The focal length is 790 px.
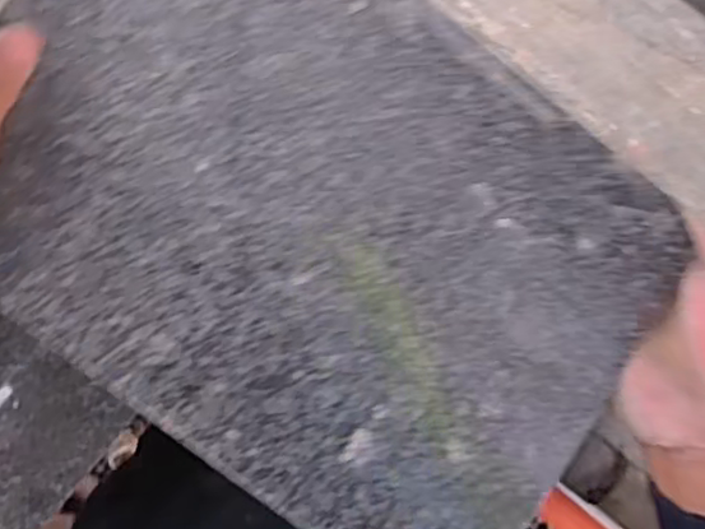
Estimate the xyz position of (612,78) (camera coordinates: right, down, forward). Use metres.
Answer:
(0.078, -0.057, 0.246)

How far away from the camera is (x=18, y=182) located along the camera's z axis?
284 millimetres

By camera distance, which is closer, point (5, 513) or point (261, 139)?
point (261, 139)

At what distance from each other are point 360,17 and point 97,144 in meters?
0.117

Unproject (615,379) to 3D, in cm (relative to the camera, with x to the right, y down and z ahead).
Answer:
(10.1, 4.3, 33.0)

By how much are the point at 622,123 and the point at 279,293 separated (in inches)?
5.27

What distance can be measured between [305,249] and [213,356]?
0.053 meters

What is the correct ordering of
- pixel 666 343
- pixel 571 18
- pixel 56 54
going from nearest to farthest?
pixel 571 18 → pixel 56 54 → pixel 666 343

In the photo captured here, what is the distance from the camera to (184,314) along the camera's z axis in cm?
29.6

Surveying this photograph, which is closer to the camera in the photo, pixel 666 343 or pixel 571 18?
pixel 571 18

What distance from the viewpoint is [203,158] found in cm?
29.8

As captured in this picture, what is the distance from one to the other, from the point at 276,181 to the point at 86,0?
103mm

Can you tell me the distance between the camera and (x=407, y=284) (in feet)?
1.027

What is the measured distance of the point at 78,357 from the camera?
287 millimetres

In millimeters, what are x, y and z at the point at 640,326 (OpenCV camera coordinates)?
(112, 23, 333)

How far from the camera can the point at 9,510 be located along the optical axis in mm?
350

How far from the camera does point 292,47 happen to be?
306 mm

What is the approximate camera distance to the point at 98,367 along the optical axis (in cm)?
28.8

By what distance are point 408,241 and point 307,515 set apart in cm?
10.9

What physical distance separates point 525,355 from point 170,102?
17.0 centimetres

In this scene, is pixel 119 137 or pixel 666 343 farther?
pixel 666 343

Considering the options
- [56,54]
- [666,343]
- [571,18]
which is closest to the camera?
[571,18]

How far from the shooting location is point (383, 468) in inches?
12.21
